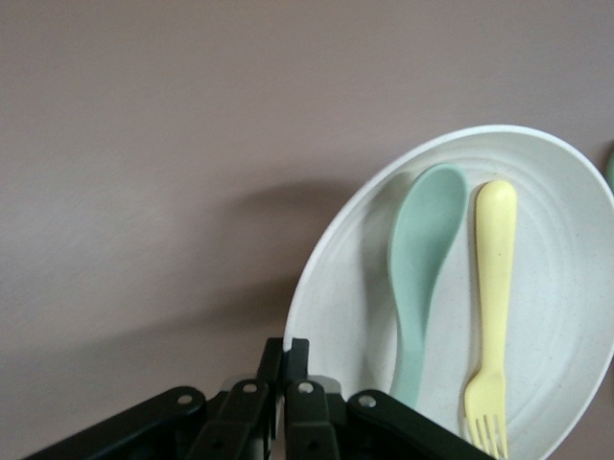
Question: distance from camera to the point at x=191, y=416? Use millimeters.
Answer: 106 mm

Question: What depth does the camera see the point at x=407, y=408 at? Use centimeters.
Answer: 10.8 cm

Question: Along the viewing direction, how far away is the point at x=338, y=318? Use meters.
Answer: 0.172 m

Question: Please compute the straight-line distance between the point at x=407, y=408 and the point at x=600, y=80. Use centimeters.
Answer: 34.3 cm

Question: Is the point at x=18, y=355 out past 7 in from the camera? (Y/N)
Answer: Y

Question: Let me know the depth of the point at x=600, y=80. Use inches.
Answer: 12.1 in

